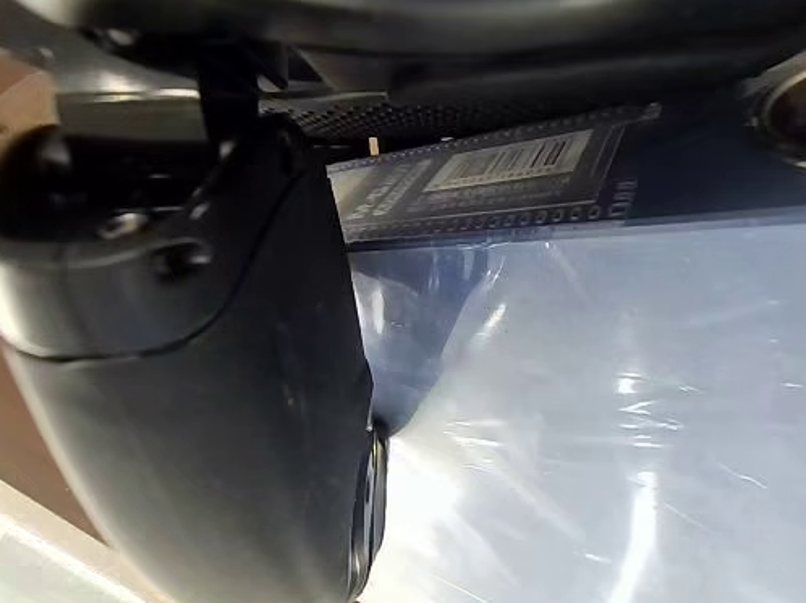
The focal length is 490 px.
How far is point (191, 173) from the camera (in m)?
0.054
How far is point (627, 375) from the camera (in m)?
0.076
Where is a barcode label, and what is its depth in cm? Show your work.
Location: (546, 157)
Edge pixels: (438, 173), (584, 151)
Size in the image = sqrt((584 - 438)^2 + (173 - 151)^2) = 148 px
Physical size: about 3.0 cm
Distance from the camera = focal length * physical size / size in the image = 490 * 3.0 / 148 = 9.9 cm
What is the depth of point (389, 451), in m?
0.116
